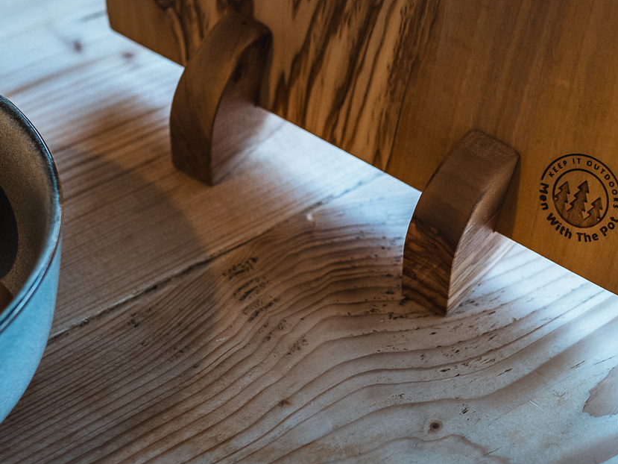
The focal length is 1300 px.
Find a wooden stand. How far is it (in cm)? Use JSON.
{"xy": [458, 223], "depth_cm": 60.0}
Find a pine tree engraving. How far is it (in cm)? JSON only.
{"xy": [578, 206], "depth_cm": 60.7}
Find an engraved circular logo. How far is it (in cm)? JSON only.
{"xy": [581, 198], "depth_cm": 60.4}
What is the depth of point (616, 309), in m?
0.655
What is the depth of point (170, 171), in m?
0.708
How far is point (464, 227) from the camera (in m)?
0.599
